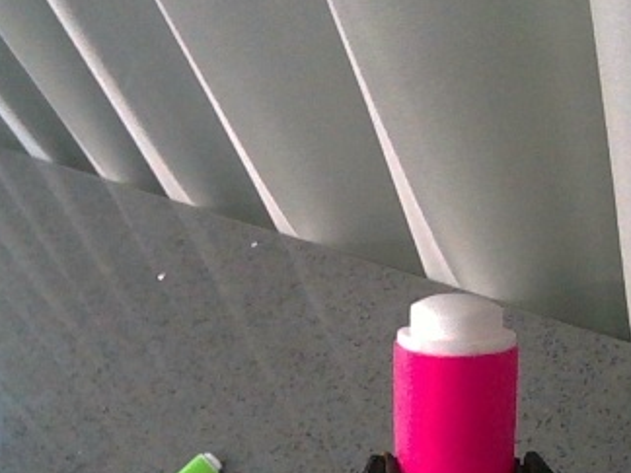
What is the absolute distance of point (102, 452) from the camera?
0.479 m

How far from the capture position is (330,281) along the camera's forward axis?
551 millimetres

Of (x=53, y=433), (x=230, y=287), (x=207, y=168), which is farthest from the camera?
(x=207, y=168)

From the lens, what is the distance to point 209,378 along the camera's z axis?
0.505 metres

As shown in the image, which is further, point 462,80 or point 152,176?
point 152,176

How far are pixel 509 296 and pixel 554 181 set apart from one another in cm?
8.6

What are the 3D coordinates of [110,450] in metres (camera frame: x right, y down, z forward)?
(-0.127, 0.133, 0.479)

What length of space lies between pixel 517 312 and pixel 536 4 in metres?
0.182

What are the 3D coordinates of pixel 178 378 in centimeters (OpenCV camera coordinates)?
(-9.0, 9.5, 51.5)

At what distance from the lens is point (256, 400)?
1.553 feet

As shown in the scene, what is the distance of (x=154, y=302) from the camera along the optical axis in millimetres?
600

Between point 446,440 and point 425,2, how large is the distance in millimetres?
319

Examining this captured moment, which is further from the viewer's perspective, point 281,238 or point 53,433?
point 281,238

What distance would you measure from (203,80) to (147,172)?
26.9 cm

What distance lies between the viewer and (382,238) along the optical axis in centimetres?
56.0

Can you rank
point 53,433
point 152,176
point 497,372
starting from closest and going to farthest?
point 497,372, point 53,433, point 152,176

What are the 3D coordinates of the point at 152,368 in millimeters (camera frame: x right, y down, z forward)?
(-110, 91, 532)

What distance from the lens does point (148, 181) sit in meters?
0.764

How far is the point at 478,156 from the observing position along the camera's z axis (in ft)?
1.375

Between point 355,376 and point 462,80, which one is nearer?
point 462,80

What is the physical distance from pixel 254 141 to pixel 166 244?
0.172m

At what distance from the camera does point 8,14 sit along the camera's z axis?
2.228 ft

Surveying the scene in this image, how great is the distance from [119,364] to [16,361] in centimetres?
10.5
